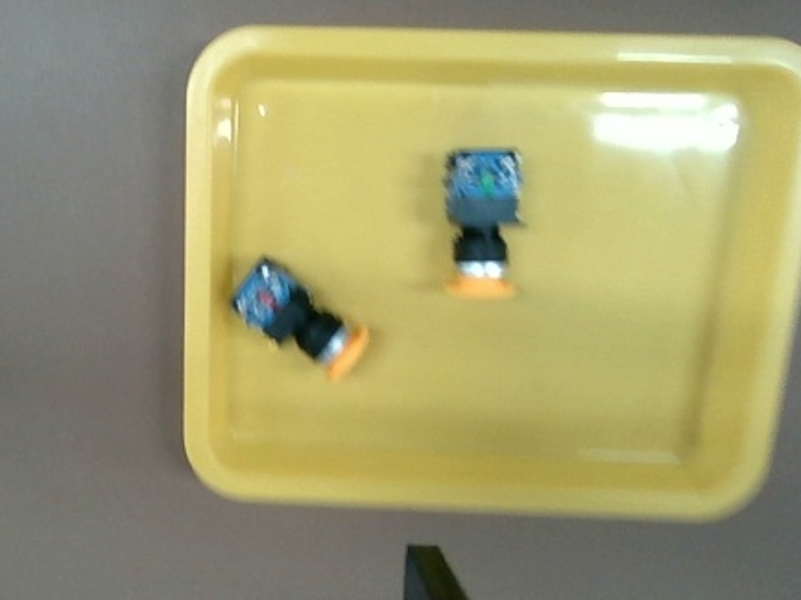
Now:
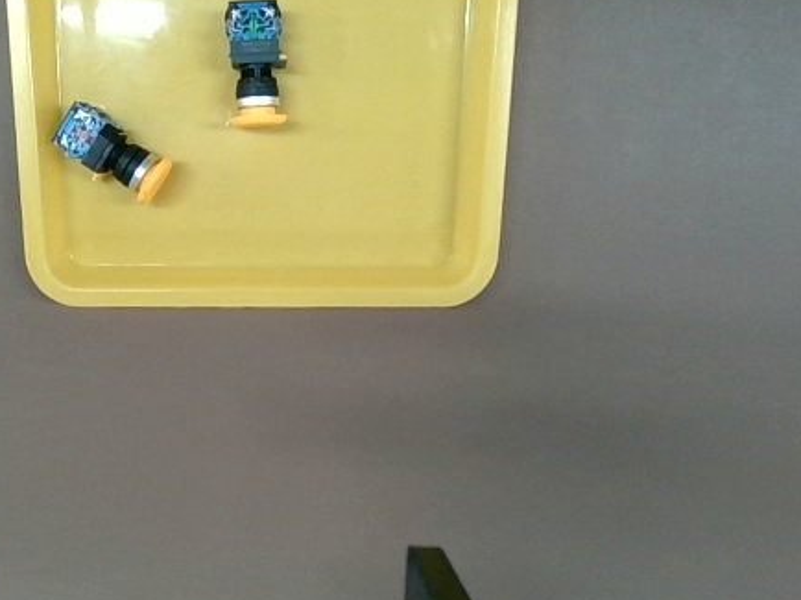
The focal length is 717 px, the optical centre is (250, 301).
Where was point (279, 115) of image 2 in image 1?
[506, 285]
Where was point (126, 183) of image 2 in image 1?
[313, 356]
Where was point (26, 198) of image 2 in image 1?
[191, 370]
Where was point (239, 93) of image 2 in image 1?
[458, 255]
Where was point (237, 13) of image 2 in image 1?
[467, 164]
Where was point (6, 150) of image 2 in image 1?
[164, 305]
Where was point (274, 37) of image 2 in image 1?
[510, 193]
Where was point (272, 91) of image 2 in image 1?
[499, 255]
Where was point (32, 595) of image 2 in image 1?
out of view
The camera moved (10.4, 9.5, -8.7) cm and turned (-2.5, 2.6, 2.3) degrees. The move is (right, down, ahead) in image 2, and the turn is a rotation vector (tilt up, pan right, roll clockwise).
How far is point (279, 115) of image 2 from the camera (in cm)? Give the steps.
Same point in image 1: (506, 285)
Lens distortion: small
With the camera's turn undone = (506, 285) rotated by (2.5, -2.6, -2.3) degrees = (469, 245)
Parallax in x = 469 − 279 = 190 px
Pixels from centre = 469 − 250 = 219 px
Depth = (focal length × move right − pixels from centre × move ahead) ÷ parallax = (717 × 10.4 − 219 × (-8.7)) ÷ 190 = (7456.8 − (-1905.3)) ÷ 190 = 9362.1 ÷ 190 = 49.3 cm
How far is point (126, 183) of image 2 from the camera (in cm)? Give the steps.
Same point in image 1: (313, 356)
Lens distortion: small
With the camera's turn undone = (313, 356) rotated by (2.5, -2.6, -2.3) degrees = (282, 323)
Parallax in x = 282 − 126 = 156 px
Pixels from centre = 282 − 250 = 32 px
Depth = (focal length × move right − pixels from centre × move ahead) ÷ parallax = (717 × 10.4 − 32 × (-8.7)) ÷ 156 = (7456.8 − (-278.4)) ÷ 156 = 7735.2 ÷ 156 = 49.6 cm
